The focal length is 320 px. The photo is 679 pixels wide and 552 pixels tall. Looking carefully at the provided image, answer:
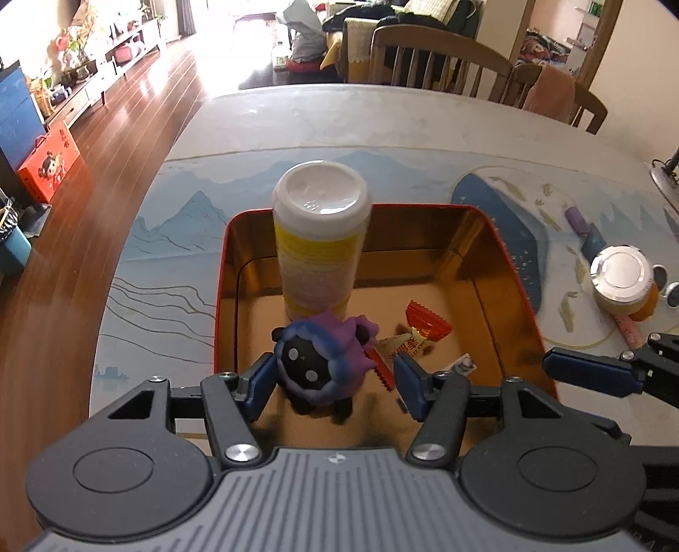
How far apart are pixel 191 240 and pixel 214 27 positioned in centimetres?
467.9

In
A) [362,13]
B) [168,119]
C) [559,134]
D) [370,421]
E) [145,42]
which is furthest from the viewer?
[145,42]

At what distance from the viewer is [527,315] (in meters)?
0.17

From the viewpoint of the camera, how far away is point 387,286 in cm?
24.6

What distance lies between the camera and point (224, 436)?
67 mm

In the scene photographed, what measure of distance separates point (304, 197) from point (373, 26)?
186.2 centimetres

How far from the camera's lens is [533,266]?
272 mm

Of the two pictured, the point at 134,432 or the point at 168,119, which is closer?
the point at 134,432

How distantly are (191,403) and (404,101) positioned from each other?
1.592 ft

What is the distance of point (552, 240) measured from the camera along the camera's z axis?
29.4 cm

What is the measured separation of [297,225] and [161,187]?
0.819ft

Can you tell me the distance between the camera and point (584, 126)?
0.83 m

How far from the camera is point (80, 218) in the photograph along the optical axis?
49.56 inches

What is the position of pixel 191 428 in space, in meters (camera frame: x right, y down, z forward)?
(-0.096, 0.096, 0.179)

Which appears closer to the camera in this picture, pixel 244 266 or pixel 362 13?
pixel 244 266

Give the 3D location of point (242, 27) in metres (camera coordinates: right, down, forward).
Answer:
(-0.898, -2.455, 2.224)

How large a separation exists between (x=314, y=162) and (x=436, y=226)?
12.2 centimetres

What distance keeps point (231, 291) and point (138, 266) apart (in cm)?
11.7

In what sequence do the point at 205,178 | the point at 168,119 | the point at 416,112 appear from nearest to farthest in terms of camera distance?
1. the point at 205,178
2. the point at 416,112
3. the point at 168,119

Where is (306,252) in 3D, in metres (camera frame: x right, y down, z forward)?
(-0.013, -0.014, 0.144)

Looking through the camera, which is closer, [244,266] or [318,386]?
[318,386]

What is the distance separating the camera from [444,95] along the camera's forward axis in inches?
17.97

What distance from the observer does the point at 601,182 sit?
15.24 inches
